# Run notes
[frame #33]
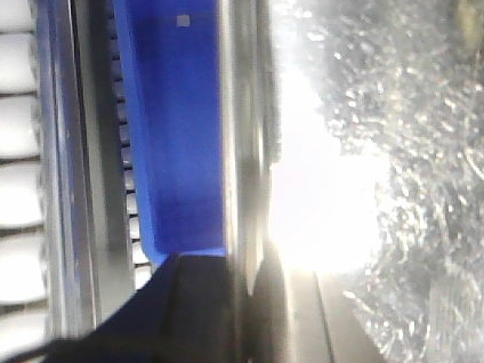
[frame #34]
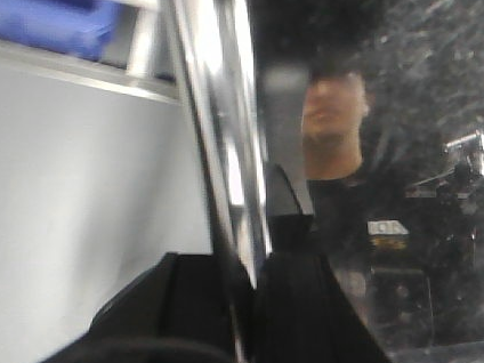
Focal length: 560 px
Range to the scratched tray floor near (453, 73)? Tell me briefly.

Maybe 14cm.

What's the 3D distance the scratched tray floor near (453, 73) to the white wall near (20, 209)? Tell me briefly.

Estimated: 91cm.

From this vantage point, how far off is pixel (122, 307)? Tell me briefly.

9cm, roughly.

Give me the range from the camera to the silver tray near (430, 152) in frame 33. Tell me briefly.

Approximately 13cm.

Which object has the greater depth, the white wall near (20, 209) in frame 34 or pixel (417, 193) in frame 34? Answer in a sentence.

The white wall near (20, 209) in frame 34 is further away.

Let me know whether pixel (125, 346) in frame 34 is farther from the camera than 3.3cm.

Yes

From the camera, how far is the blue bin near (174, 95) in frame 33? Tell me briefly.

Depth: 81cm.

